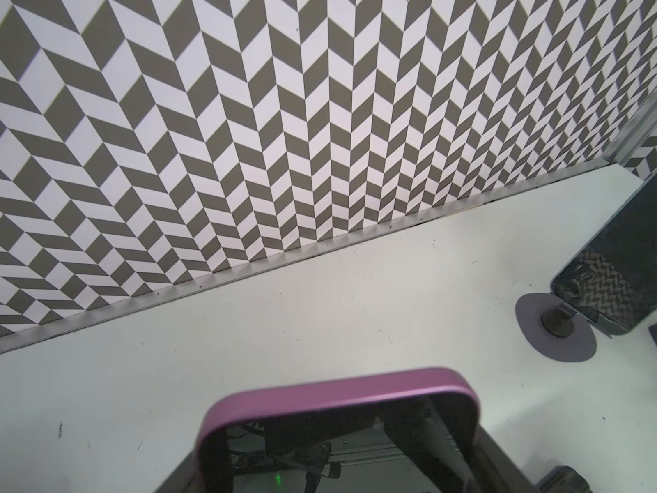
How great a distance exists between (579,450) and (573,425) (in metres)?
0.021

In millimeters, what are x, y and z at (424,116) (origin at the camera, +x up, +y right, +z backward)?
(143, 116, -339)

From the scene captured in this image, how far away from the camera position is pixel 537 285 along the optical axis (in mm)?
347

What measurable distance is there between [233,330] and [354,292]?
151 mm

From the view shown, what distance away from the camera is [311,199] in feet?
1.180

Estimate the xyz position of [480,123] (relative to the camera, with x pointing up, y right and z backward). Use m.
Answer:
(0.152, 0.204, -0.376)

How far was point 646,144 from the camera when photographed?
50.9 centimetres

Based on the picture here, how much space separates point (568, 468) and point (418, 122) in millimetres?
355

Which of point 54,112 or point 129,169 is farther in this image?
point 129,169

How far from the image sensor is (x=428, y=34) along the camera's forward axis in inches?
10.99

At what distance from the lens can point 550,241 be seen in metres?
0.394

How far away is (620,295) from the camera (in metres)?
0.240

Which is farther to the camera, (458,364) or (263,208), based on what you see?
(263,208)

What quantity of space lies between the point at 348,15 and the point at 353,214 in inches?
8.39

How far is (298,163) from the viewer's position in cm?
32.0

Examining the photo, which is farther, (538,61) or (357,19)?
(538,61)

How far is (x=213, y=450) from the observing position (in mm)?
57
